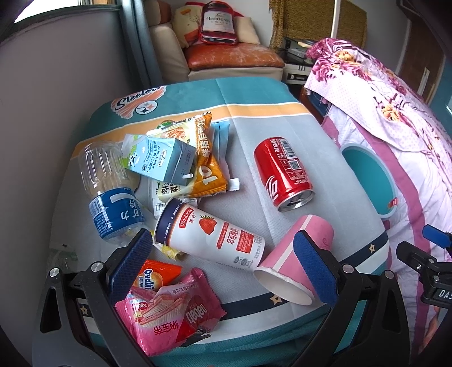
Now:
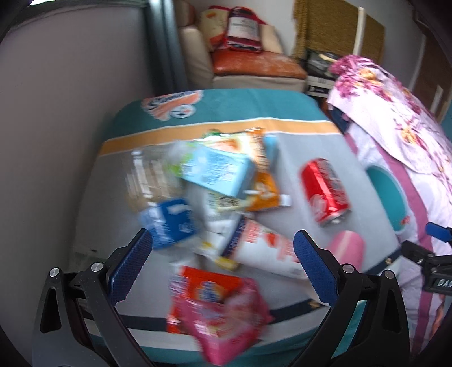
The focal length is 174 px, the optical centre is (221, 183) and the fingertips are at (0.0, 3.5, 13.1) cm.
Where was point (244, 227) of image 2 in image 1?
[178, 213]
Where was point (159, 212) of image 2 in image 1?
[103, 201]
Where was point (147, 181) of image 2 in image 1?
[96, 173]
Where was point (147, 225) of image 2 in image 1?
[95, 214]
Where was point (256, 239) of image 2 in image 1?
[190, 225]
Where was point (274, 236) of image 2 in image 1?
[211, 222]
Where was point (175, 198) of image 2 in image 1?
[119, 187]
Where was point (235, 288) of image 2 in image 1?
[176, 277]
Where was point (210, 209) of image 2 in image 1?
[157, 197]
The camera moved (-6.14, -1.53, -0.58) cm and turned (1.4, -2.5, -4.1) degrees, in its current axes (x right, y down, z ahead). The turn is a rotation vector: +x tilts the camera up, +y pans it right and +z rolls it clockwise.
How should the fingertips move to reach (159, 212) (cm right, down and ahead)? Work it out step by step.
In image 1: (103, 201)
Lens distortion: too large to triangulate
Estimated depth ~ 16.8 cm
Right of the camera ~ -6.3 cm
Down from the camera ~ 2.9 cm
From the fingertips = (right, down, depth) - fingertips = (-6.3, 2.9, 16.8) - (0.0, 3.5, 13.1) = (-6.3, -0.6, 3.7) cm
Between the fingers? no
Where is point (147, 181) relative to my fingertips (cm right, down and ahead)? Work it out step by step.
In image 1: (96, 173)
Lens distortion: too large to triangulate
Estimated depth ~ 18.4 cm
Right of the camera ~ -8.3 cm
Down from the camera ~ -0.2 cm
From the fingertips = (right, down, depth) - fingertips = (-8.3, -0.2, 18.4) - (0.0, 3.5, 13.1) = (-8.3, -3.7, 5.3) cm
Between the fingers? no
